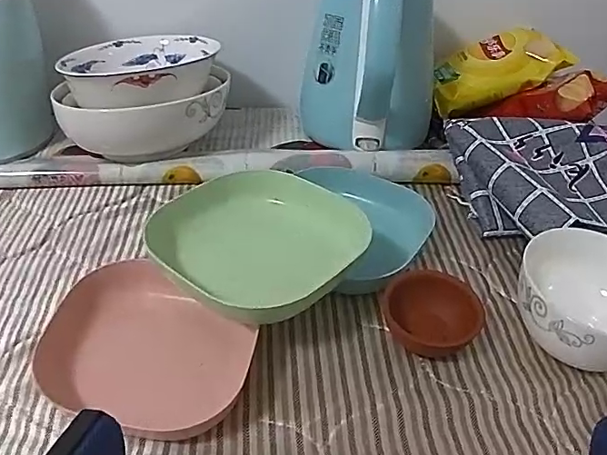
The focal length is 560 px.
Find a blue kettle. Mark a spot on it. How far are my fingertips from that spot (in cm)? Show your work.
Where the fingertips would meet: at (358, 402), depth ≈ 13.1 cm
Blue kettle: at (368, 54), depth ≈ 47.2 cm
Forward = object depth − fingertip depth = 47.2 − 13.1 = 34.1 cm
Right of the fingertips ≈ 0.8 cm
Down from the fingertips ≈ -21.4 cm
Distance = √(forward² + right² + down²) = √(34.1² + 0.8² + (-21.4)²) = 40.3 cm
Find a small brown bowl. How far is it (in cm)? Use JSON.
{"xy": [434, 311], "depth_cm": 40.4}
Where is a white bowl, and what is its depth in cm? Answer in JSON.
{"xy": [596, 297], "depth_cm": 41.4}
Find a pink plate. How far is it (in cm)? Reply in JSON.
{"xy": [144, 348], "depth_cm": 35.7}
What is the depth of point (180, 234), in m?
0.400
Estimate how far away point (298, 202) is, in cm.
43.0
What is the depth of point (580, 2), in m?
0.667
